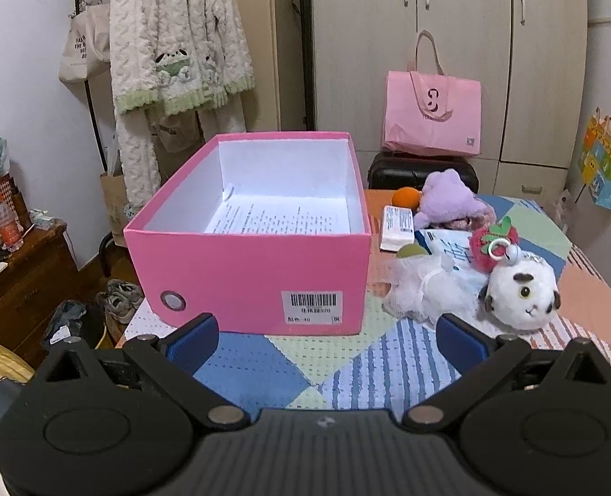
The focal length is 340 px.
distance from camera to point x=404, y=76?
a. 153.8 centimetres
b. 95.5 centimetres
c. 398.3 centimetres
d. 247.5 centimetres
b
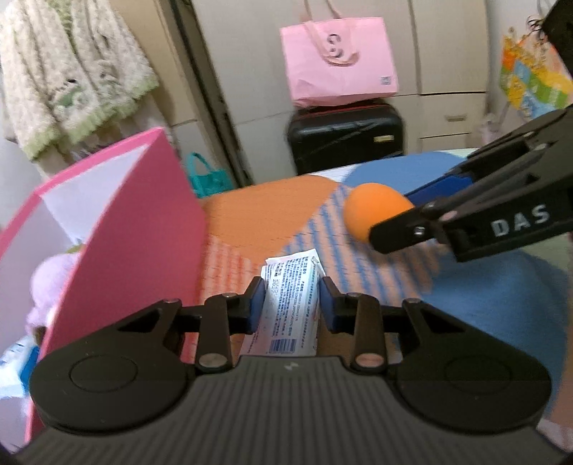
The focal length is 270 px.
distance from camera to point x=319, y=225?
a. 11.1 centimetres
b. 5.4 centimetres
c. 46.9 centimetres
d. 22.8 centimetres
d
